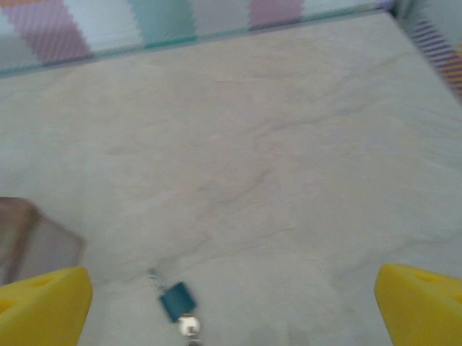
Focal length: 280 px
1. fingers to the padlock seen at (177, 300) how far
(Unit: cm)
17.0 cm
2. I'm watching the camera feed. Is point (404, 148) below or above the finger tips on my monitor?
above
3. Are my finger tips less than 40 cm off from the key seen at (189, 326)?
yep
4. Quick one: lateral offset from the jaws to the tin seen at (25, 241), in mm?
left 150 mm
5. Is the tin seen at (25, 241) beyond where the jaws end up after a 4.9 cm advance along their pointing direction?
yep
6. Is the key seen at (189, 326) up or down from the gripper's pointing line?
down
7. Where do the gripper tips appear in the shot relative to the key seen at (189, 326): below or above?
above
